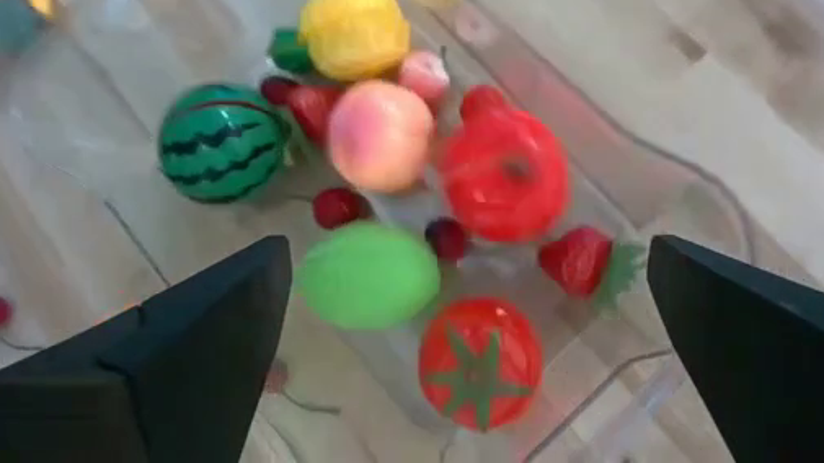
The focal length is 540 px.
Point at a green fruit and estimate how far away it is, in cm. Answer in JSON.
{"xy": [369, 273], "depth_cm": 23.6}
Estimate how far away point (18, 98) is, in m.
0.347
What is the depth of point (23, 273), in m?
0.323
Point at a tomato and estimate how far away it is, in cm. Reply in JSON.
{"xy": [478, 349], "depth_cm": 22.0}
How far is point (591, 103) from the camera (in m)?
0.277
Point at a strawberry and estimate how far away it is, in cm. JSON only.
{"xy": [573, 256], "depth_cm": 23.3}
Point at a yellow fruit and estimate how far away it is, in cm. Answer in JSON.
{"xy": [356, 30], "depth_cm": 26.0}
